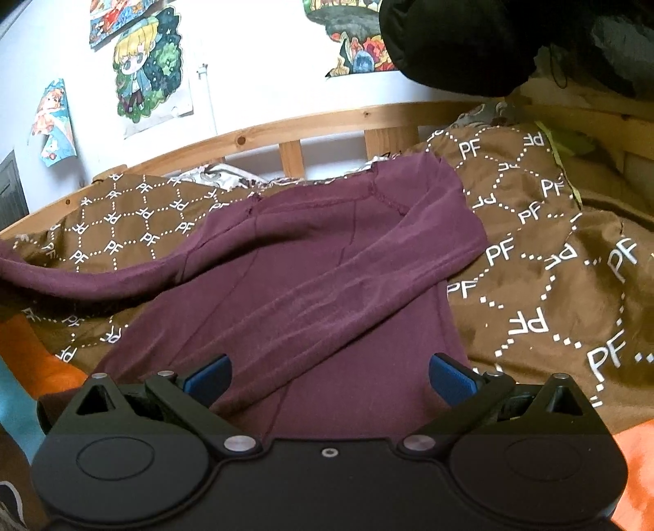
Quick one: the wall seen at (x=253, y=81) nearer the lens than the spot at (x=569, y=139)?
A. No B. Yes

A

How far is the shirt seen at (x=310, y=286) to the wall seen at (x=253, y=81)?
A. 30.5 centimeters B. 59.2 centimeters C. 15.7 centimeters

B

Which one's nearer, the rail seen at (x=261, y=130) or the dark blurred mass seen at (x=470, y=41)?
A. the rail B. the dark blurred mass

B

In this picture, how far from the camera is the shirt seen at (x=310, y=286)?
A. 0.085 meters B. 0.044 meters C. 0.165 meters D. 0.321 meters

D

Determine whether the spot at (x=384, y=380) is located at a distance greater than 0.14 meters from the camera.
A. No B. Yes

B

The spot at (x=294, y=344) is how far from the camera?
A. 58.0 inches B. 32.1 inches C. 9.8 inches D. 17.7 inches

C

